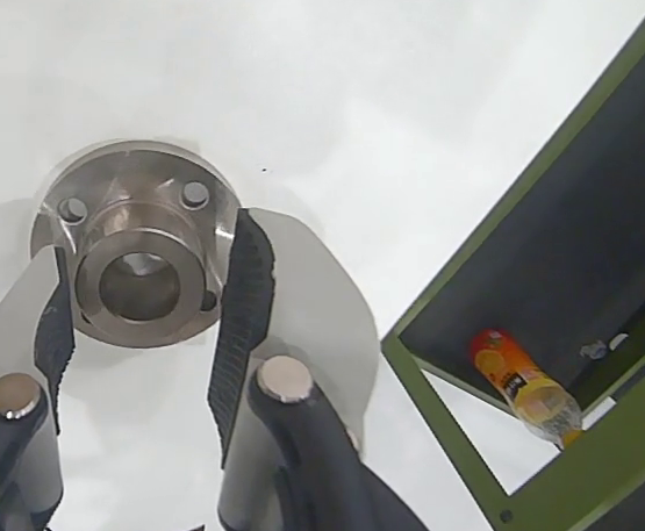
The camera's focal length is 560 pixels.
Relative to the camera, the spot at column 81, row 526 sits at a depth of 7.1 in.
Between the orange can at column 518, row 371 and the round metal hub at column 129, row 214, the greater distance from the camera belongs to the orange can.
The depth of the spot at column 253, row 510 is 3.4 in.
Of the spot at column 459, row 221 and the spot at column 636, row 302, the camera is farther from the spot at column 636, row 302.
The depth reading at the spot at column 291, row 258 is 4.3 in.
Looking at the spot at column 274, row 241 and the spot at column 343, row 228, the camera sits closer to the spot at column 274, row 241.
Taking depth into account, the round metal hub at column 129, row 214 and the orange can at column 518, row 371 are 29.7 in apart.
